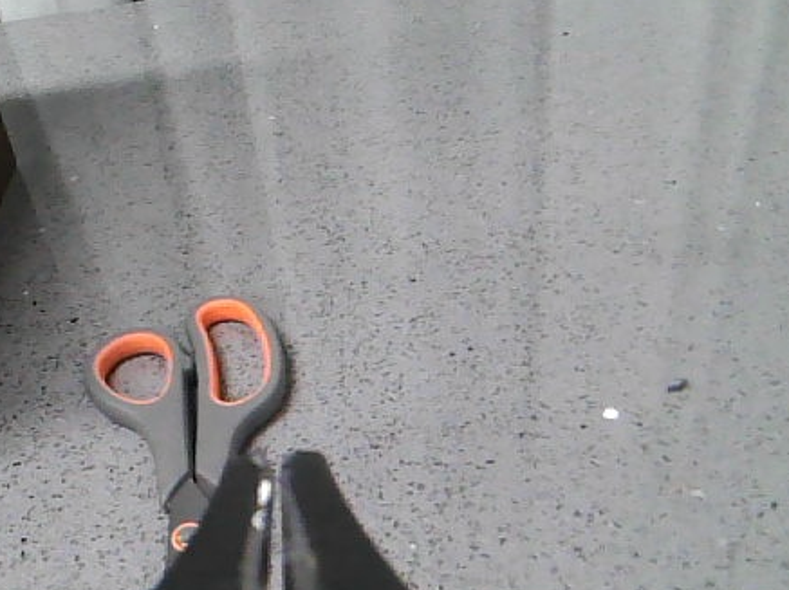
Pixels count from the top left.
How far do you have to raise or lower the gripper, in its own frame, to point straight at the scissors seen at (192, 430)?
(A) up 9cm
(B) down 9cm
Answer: B
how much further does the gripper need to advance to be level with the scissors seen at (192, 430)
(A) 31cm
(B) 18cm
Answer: B
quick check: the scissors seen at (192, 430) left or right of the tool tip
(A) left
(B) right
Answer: A
